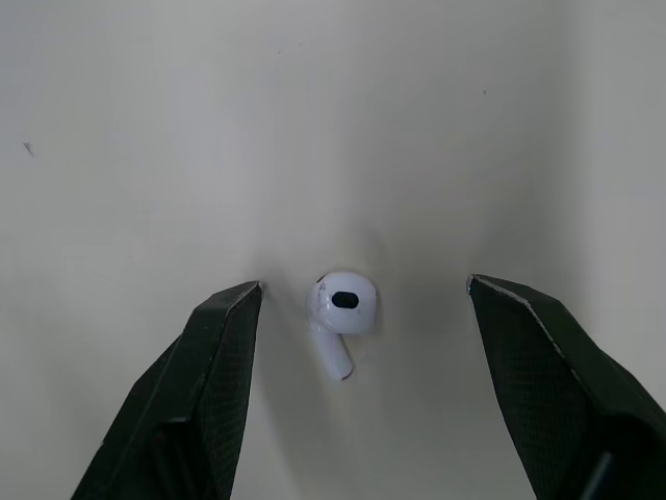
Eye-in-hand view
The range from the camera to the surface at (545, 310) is 73 mm.
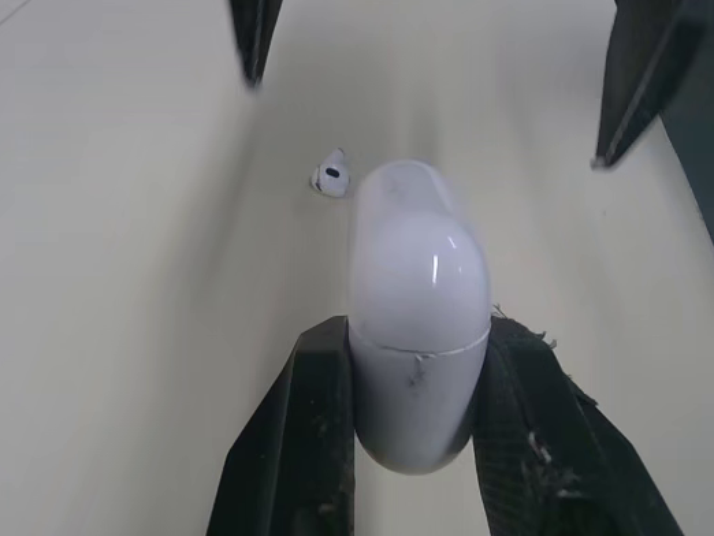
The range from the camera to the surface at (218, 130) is 271 mm.
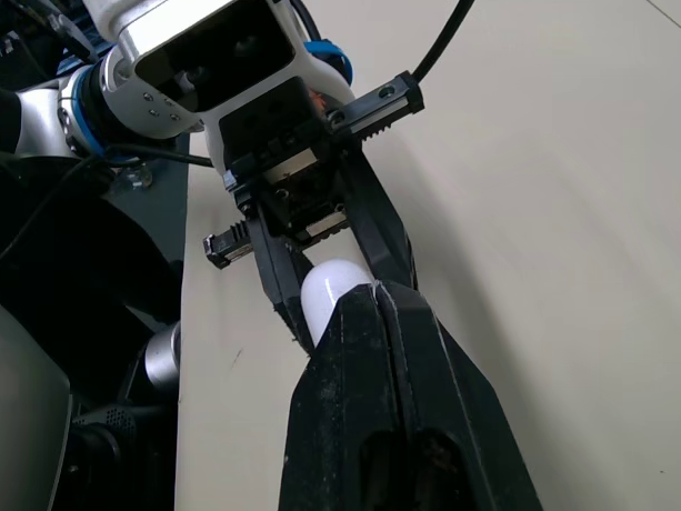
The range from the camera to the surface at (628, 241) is 238 mm.
